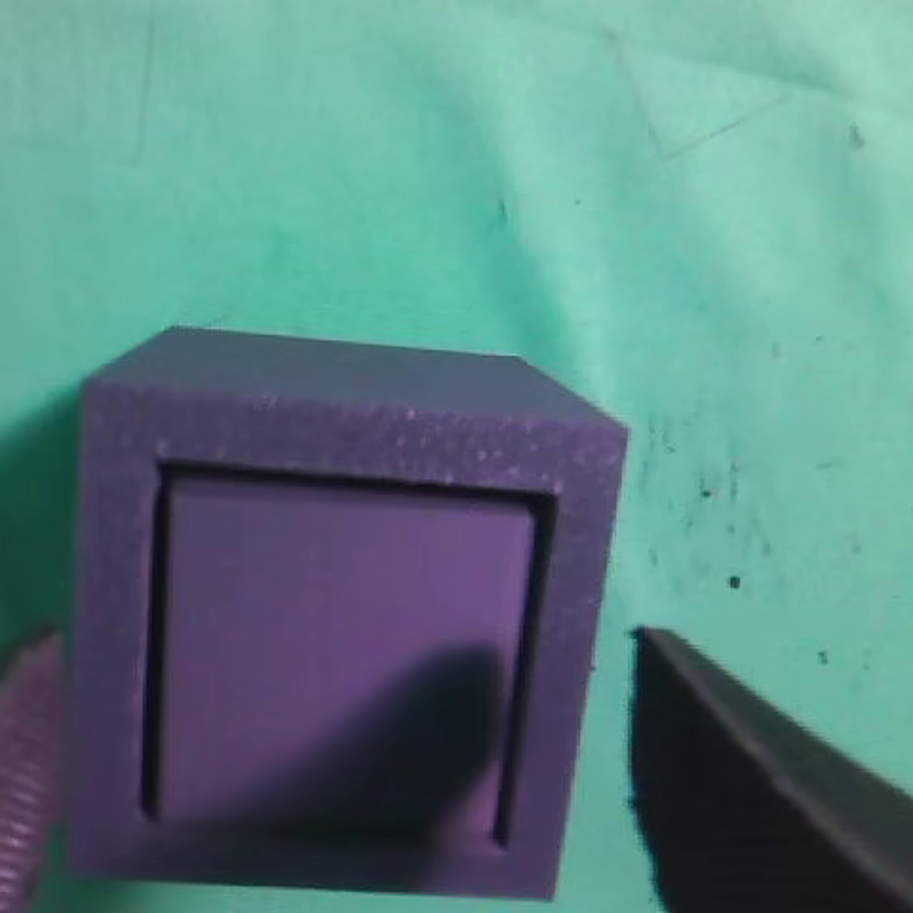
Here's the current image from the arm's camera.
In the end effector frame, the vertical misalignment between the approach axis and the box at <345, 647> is 0.8 inches down.
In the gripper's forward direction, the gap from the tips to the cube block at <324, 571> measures 0.9 inches.
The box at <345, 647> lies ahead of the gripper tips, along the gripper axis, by 0.7 inches.
